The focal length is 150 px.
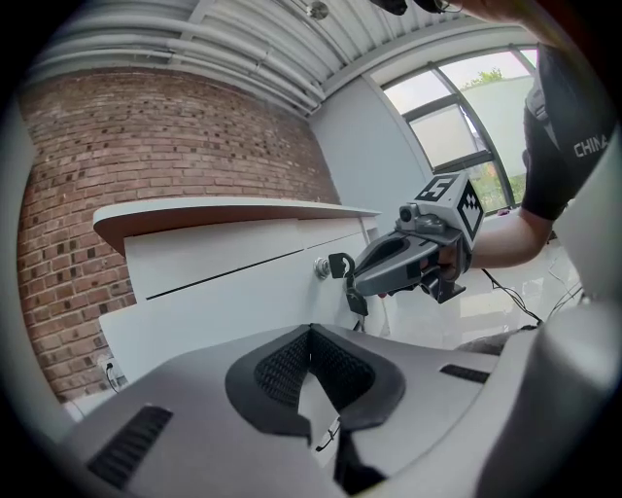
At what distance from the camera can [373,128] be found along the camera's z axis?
1.481 m

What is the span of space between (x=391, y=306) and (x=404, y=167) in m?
1.530

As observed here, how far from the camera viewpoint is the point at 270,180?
1.115 meters

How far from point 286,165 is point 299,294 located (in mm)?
1358

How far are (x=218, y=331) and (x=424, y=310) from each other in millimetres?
1236

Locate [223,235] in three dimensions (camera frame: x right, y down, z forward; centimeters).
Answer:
(-14.2, -2.2, 21.7)

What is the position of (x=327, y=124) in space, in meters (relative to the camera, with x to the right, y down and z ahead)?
(0.239, -1.885, 1.810)

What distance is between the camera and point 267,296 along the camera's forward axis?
0.252m

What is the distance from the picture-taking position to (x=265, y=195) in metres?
1.050

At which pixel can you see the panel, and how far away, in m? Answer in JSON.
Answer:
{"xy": [224, 292], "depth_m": 0.198}

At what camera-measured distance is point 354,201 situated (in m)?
1.876

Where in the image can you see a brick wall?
(67, 195)

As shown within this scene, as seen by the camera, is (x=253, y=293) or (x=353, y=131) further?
(x=353, y=131)

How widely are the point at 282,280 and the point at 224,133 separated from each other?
1.263 metres

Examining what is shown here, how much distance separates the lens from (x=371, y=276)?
14.8 cm

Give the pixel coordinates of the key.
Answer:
[339,267]

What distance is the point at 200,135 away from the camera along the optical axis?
0.717 meters

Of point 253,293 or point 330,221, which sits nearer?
point 253,293

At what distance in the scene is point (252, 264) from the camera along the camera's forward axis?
0.812 feet

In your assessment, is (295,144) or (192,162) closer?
(192,162)
